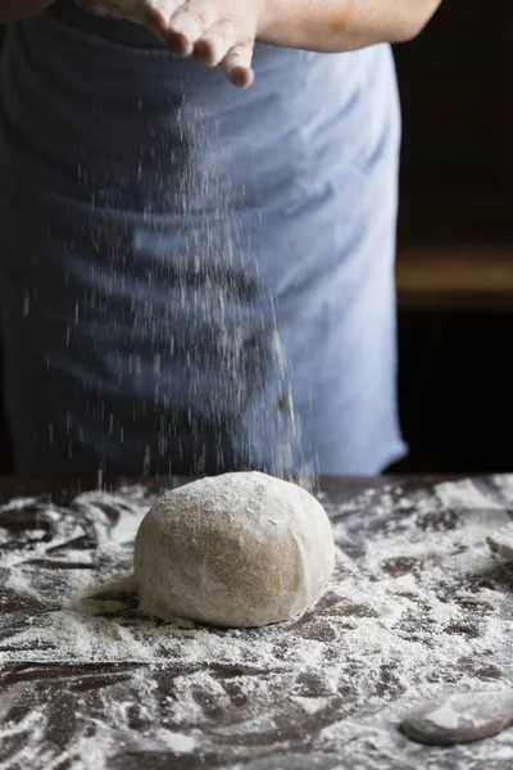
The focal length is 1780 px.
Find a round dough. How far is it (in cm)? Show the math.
Position in the image: (232, 552)
Edges: (135, 562), (332, 539)
Apparent span = √((332 − 135)² + (562 − 539)²) = 198 px
Physical span ≈ 17.0 cm
Distance = focal length × physical span ÷ apparent span = 1780 × 17.0 ÷ 198 = 152.8 cm
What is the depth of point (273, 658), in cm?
146.3
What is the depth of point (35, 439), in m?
2.000
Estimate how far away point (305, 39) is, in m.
1.714
